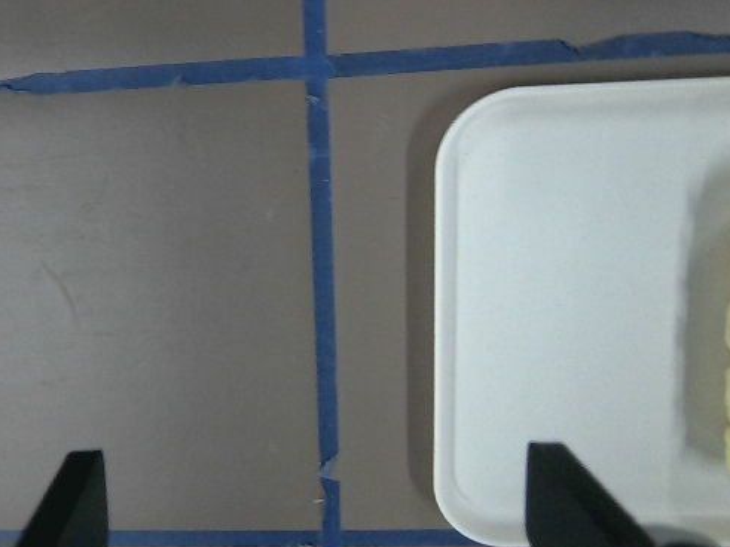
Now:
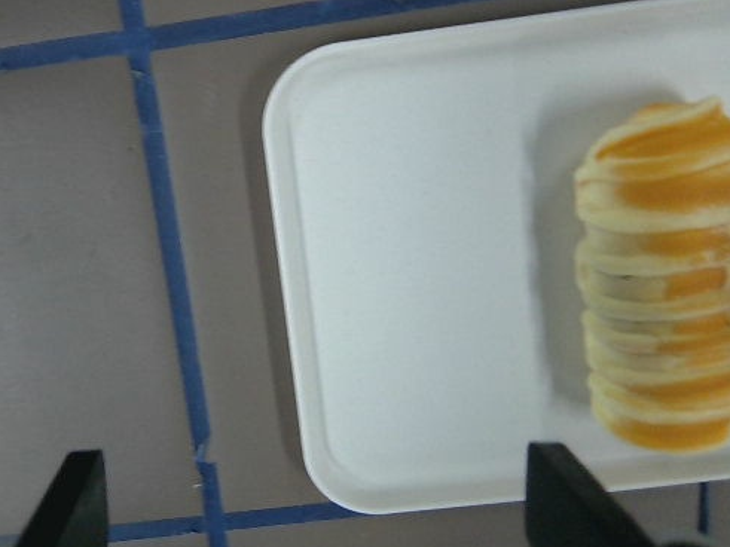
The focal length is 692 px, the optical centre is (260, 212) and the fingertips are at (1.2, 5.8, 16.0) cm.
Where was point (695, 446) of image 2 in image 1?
out of view
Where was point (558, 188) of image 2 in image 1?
[716, 245]
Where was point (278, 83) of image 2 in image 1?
[457, 121]
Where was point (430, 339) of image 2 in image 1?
[570, 381]
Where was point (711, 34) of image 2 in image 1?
out of view
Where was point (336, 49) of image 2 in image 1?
[519, 93]
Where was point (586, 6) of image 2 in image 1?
out of view
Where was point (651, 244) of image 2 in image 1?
out of view
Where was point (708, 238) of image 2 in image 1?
out of view
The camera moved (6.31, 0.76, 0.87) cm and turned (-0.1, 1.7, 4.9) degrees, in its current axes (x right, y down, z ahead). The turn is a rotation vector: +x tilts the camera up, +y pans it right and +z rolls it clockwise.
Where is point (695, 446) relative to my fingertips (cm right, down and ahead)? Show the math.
In image 1: out of view, so can't triangulate
Estimated depth ≈ 26.9 cm
Right of the camera = (x - centre x) * depth / focal length = (695 - 260) * 26.9 / 692 = 16.9 cm
Down from the camera = (y - centre y) * depth / focal length = (446 - 212) * 26.9 / 692 = 9.1 cm
Offset = (right, down, depth) - fingertips = (16.9, 9.1, 26.9) - (1.2, 5.8, 16.0) = (15.7, 3.3, 10.9) cm
Between the fingers? no
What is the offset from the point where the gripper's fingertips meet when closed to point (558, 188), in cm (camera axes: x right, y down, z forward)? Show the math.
In image 1: (716, 245)
Lens distortion: small
Without the rotation = (716, 245) rotated by (0.1, -1.7, -4.9) degrees = (688, 206)
Disparity in x = 688 - 558 = 130 px
Pixels from centre = 688 - 260 = 428 px
Depth = (focal length * move right - pixels from centre * move ahead) / disparity = (692 * 6.31 - 428 * 0.87) / 130 = (4366.52 - 372.36) / 130 = 3994.16 / 130 = 30.7 cm
Right of the camera = (x - centre x) * depth / focal length = (558 - 260) * 30.7 / 692 = 13.2 cm
Down from the camera = (y - centre y) * depth / focal length = (188 - 212) * 30.7 / 692 = -1.1 cm
Offset = (right, down, depth) - fingertips = (13.2, -1.1, 30.7) - (1.2, 5.8, 16.0) = (12.0, -6.9, 14.7) cm
Between the fingers? no
